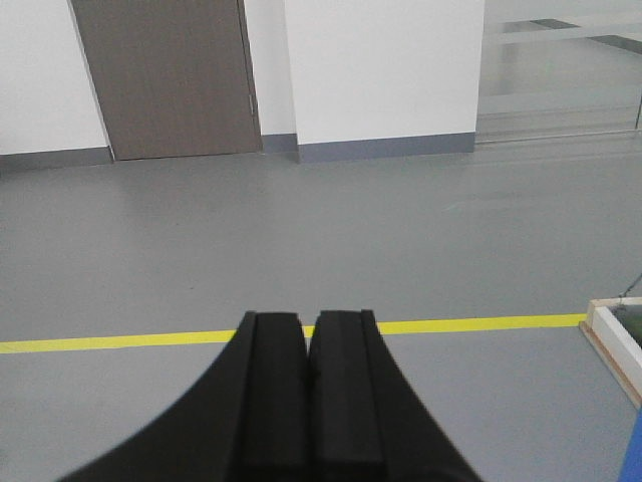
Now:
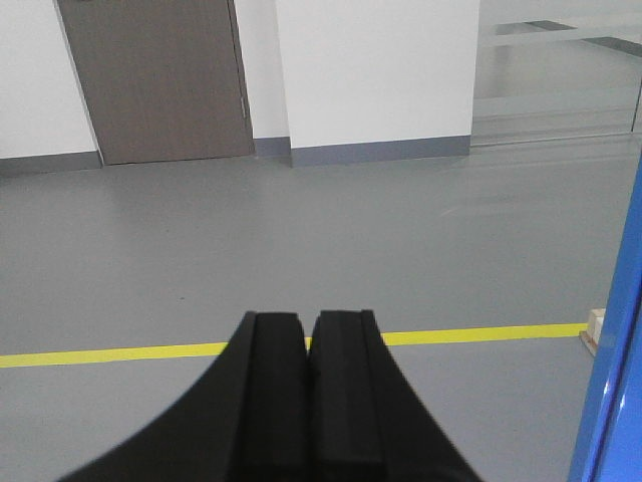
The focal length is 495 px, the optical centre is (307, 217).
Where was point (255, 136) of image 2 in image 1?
[263, 132]
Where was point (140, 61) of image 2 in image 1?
[151, 59]
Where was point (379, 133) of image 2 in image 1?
[385, 130]
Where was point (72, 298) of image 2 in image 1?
[84, 288]
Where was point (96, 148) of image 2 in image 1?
[107, 143]
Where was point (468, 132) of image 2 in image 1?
[473, 129]
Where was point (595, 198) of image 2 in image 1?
[598, 194]
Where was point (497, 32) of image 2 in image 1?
[502, 31]
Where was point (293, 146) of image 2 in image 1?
[300, 142]
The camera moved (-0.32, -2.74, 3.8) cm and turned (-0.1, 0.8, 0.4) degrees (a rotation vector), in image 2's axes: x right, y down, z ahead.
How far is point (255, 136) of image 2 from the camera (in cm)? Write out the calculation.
Match in image 1: (263, 132)
Lens distortion: small
With the camera's turn undone = (263, 132) rotated by (0.1, -0.8, -0.4) degrees = (255, 131)
Shift in y = 131 - 136 = -5 px, too small to triangulate
Depth by eye ≈ 284.4 cm
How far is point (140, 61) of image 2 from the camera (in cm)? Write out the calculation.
Match in image 1: (151, 59)
Lens distortion: small
With the camera's turn undone = (151, 59) rotated by (0.1, -0.8, -0.4) degrees = (142, 58)
Shift in y = 58 - 61 = -3 px, too small to triangulate
Depth by eye ≈ 267.9 cm
